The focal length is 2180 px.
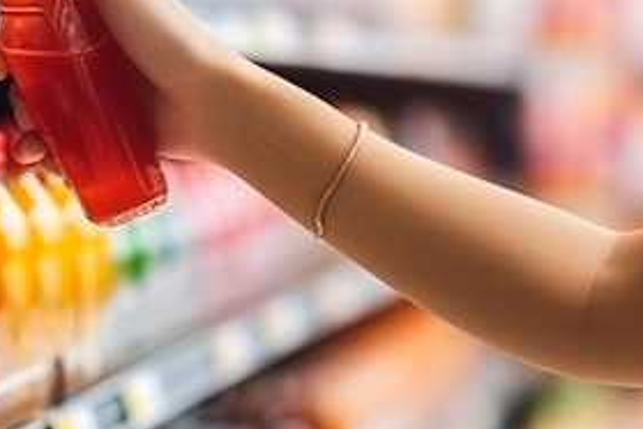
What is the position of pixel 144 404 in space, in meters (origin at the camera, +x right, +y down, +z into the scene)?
(-0.20, 0.22, 2.47)

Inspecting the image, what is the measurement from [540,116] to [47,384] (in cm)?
417

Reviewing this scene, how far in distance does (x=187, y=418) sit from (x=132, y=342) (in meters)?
1.13

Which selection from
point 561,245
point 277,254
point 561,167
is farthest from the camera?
point 561,167

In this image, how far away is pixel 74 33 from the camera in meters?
1.78

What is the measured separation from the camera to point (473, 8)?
17.1 ft

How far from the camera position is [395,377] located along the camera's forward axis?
4.46 m

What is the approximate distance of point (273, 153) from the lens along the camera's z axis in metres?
1.83

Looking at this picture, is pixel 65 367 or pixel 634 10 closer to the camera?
pixel 65 367

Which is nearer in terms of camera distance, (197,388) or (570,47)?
(197,388)

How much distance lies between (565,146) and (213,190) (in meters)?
3.37

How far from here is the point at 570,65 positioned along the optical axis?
637 cm

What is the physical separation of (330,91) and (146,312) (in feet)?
5.84

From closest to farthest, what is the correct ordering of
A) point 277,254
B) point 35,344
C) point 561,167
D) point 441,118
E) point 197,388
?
point 35,344 < point 197,388 < point 277,254 < point 441,118 < point 561,167

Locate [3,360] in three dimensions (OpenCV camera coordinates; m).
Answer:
(-0.30, 0.14, 2.09)

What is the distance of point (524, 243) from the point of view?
5.92ft

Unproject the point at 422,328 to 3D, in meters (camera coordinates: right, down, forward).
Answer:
(0.24, 0.27, 5.09)

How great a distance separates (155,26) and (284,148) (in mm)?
149

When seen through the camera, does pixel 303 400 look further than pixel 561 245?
Yes

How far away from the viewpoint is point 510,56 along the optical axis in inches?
228

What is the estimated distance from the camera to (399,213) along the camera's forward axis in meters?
1.83

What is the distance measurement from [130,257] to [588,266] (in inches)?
34.3

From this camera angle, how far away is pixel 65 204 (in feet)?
7.53
